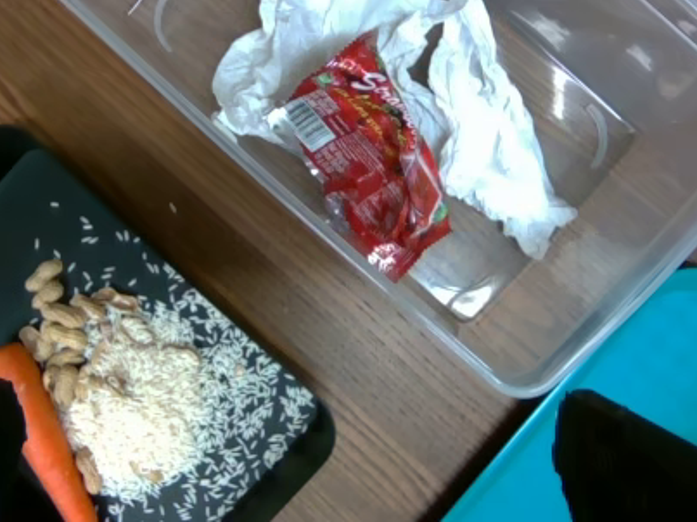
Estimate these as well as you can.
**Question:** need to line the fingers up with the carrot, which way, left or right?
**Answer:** left

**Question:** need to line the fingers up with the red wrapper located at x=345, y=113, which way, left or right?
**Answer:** right

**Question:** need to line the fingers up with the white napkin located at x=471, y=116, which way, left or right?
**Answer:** right

